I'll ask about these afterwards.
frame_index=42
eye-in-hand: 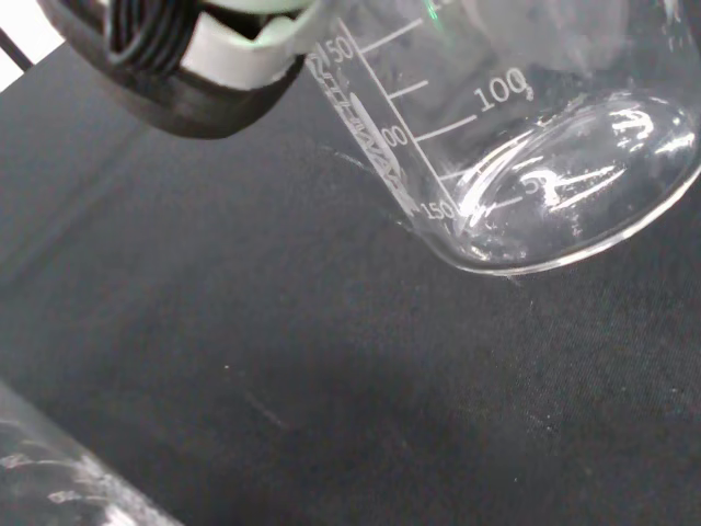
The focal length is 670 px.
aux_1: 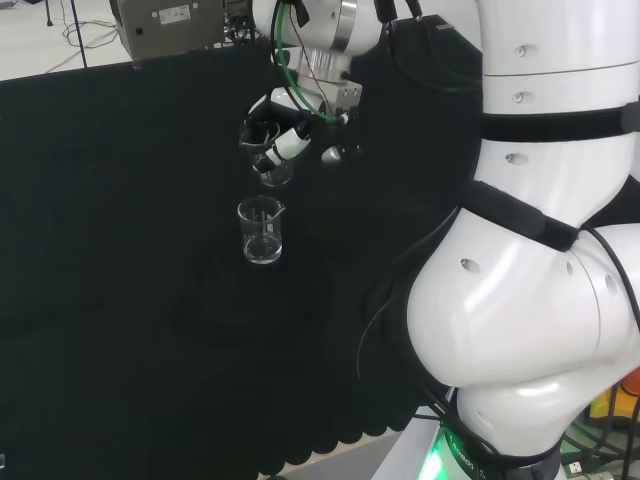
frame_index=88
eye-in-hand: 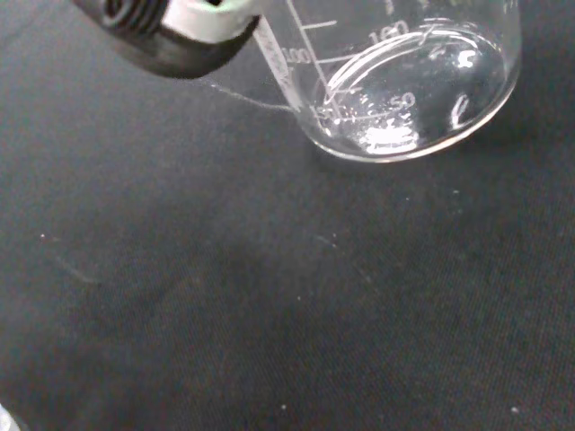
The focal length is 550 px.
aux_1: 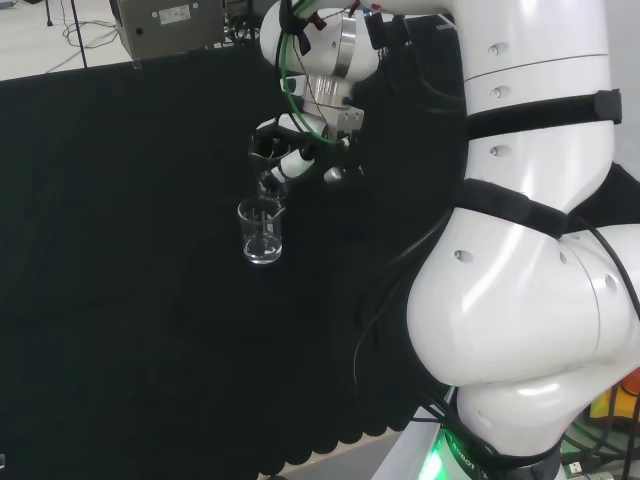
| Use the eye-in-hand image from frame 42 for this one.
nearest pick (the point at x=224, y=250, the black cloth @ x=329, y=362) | The black cloth @ x=329, y=362 |
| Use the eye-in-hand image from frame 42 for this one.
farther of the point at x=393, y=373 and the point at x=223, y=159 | The point at x=223, y=159 |
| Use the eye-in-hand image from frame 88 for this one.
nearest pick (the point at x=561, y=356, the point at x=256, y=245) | The point at x=561, y=356 |
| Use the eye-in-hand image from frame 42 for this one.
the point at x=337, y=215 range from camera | 27.0 centimeters |
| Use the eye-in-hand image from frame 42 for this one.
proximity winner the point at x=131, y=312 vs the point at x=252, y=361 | The point at x=252, y=361 |
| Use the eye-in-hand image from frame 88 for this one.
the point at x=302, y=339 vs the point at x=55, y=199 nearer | The point at x=302, y=339 |
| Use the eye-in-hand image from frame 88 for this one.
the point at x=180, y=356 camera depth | 13.7 centimeters |
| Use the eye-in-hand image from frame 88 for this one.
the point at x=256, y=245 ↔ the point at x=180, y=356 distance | 3.5 centimeters |
